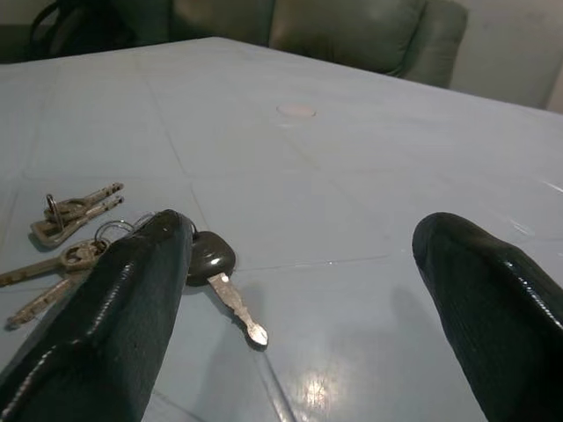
Input: Need depth of the spot at [326, 258] from the camera. Use mm. Leave out the unit.
Output: 208
Input: Looking at this photo, would you say the spot at [157, 223] is nearer to the camera than the spot at [98, 200]? Reply YES or NO.
Output: YES
Input: For this image, determine the depth of the spot at [111, 257]. Use mm. Leave out the unit.
Output: 70
Input: Tell me how far into the scene the spot at [371, 294] sits, measured from the camera. Use mm. Leave out the unit.
Output: 187
Input: Which one is more in the foreground, the spot at [135, 291] or the spot at [215, 53]?
Output: spot at [135, 291]
Input: I'm wondering how far the spot at [326, 258] is from the spot at [215, 53]. Use mm. Leave out the unit.
Output: 636
